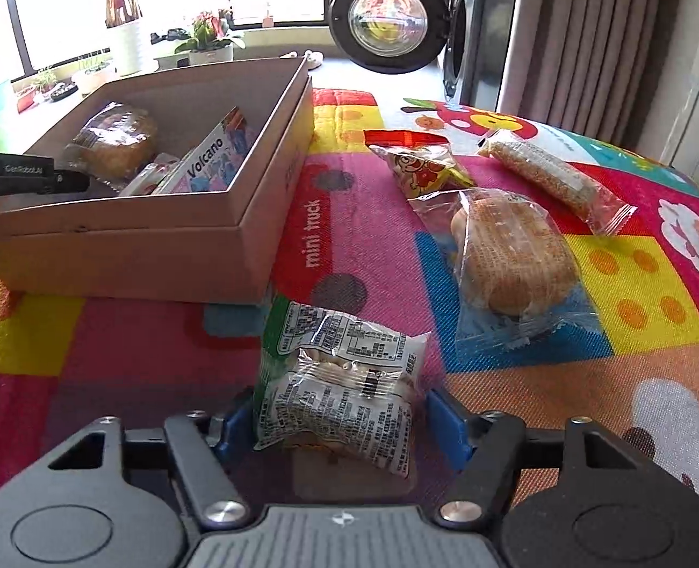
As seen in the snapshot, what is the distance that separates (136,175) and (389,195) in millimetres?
193

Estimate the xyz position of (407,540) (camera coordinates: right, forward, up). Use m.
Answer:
(0.009, 0.049, -0.037)

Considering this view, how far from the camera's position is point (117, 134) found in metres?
0.259

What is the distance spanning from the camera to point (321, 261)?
0.225 m

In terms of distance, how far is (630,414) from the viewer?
0.158 metres

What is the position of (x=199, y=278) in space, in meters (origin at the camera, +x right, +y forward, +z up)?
(-0.073, 0.187, 0.003)

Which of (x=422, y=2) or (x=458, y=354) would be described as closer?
(x=458, y=354)

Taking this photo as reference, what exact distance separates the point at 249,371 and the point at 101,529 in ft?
0.443

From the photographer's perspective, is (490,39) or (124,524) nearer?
(124,524)

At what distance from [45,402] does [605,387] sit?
0.956 feet

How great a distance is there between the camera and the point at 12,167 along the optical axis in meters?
0.174

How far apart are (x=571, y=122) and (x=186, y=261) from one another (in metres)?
0.788

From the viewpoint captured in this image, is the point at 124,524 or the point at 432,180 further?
the point at 432,180

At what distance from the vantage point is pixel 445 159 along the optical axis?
0.256 meters

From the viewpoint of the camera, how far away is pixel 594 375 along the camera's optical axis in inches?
6.88

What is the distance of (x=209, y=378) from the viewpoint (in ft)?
0.574

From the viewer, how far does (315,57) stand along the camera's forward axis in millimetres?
2034

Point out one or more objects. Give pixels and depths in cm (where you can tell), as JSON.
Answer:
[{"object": "long clear-wrapped grain bar", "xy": [553, 179]}, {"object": "colourful cartoon play mat", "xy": [634, 286], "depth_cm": 21.5}]
